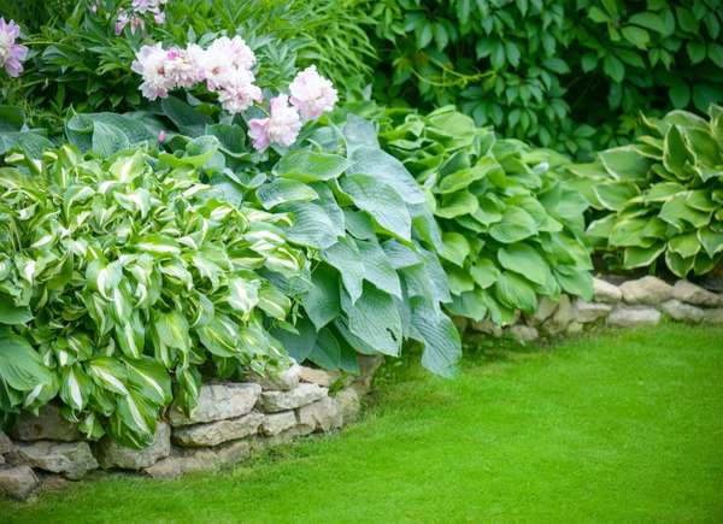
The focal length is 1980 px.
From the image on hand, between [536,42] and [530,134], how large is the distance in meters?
0.62

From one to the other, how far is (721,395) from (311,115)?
2.33m

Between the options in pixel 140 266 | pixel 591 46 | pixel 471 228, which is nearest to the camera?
pixel 140 266

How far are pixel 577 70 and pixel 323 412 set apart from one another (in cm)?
624

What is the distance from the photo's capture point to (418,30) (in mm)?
12109

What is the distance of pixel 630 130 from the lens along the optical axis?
1329 centimetres

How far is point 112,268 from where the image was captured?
646 centimetres

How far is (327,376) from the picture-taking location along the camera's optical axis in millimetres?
8253

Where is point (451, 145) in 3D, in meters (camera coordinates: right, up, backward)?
(0.47, 0.62, -10.44)

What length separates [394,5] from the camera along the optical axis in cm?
1189

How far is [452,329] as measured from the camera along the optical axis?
8.70 metres

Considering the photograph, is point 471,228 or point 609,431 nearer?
point 609,431

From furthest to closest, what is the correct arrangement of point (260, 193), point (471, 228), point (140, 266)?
point (471, 228) > point (260, 193) > point (140, 266)

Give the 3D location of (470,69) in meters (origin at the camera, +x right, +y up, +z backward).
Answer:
(0.71, 1.25, -12.81)

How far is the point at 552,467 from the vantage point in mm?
7485

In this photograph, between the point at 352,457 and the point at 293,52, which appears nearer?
the point at 352,457

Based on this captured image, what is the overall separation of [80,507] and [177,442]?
722 mm

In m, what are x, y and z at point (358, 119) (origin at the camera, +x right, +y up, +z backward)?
(-0.01, 0.68, -9.48)

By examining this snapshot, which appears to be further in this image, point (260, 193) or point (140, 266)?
point (260, 193)

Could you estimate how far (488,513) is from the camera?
677 centimetres

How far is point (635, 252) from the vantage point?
11.2 meters

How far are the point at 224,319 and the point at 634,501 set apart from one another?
158cm

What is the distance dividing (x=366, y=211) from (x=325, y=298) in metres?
0.47
